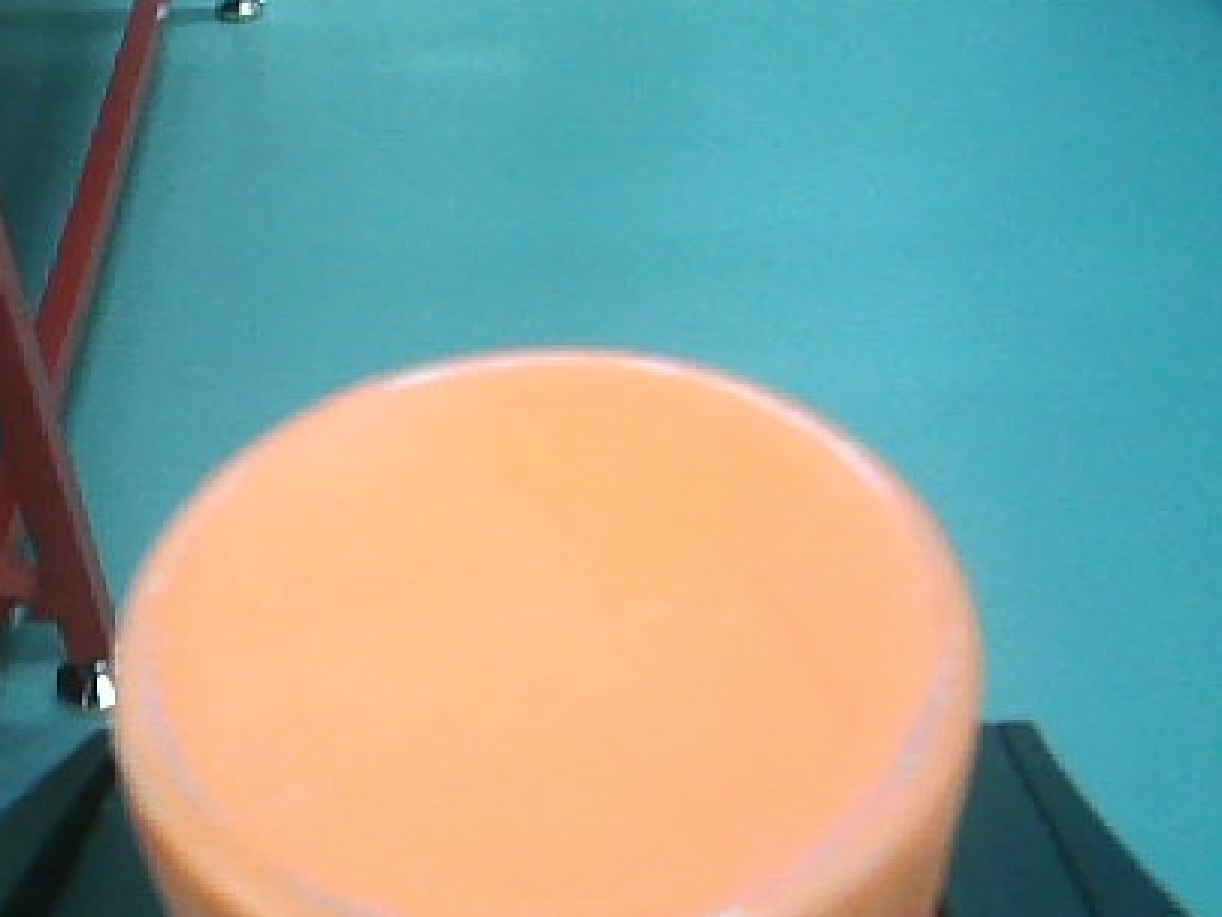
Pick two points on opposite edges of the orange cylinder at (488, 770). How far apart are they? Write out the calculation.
Physical size ≈ 4.7 cm
Edges: (122, 770), (969, 770)
Size in pixels = 969 - 122 = 847 px
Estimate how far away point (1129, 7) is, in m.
2.406
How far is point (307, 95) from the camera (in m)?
2.195
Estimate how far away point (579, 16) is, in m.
2.374
